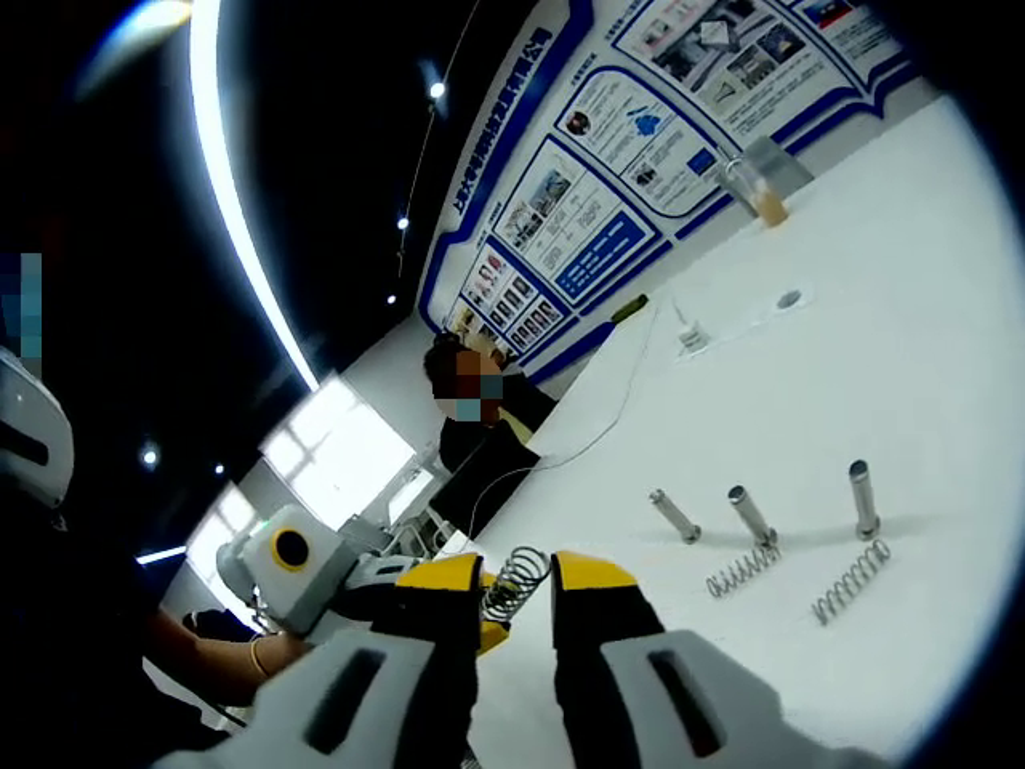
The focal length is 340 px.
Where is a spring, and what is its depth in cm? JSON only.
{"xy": [759, 559], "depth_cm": 15.8}
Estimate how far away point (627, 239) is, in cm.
218.2
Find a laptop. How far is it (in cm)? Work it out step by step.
Pixel: (500, 455)
Edges: (450, 522), (518, 443)
Size in pixels = √((518 - 450)² + (522 - 443)²) = 104 px
True size ≈ 21.4 cm
Distance from the camera = focal length × true size / size in pixels = 340 × 21.4 / 104 = 70.0 cm
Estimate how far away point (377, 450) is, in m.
4.445
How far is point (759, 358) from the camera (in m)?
0.315
